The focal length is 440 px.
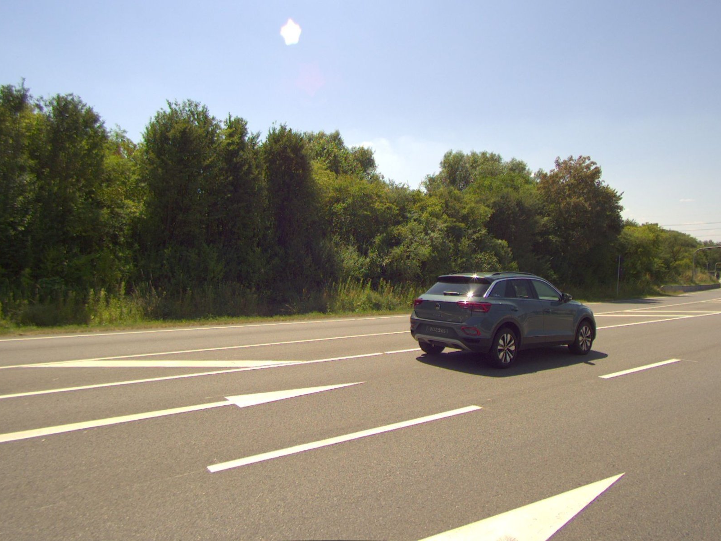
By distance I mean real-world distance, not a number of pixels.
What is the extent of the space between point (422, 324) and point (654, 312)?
1664cm

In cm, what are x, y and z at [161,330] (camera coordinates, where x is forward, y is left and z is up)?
(1086, 501, -144)

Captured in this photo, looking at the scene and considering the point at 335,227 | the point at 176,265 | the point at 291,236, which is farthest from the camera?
the point at 335,227

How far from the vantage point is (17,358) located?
7064 millimetres

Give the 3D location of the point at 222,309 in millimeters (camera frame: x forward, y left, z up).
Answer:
(15511, 4902, -1346)

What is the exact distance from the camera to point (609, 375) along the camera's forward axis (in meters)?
6.88

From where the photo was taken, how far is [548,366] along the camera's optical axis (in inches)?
293

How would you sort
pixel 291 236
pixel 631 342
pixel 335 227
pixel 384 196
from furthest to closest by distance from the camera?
pixel 384 196, pixel 335 227, pixel 291 236, pixel 631 342

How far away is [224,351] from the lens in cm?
827

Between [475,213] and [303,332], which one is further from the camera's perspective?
[475,213]

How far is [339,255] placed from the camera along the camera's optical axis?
21665mm

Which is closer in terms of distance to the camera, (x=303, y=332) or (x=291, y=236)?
(x=303, y=332)

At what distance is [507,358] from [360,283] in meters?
13.8

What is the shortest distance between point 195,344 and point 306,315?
21.1 feet

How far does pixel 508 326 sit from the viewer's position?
24.9 ft

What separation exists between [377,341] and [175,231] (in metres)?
13.0

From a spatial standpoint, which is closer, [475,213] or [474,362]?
[474,362]

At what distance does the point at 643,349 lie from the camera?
9.38 meters

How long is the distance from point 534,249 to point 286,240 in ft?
79.0

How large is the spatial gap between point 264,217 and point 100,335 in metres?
11.1

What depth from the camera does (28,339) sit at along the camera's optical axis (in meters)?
8.90

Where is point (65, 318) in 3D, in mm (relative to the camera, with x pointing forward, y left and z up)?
(12368, 8549, -1347)

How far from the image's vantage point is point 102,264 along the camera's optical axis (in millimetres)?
14876
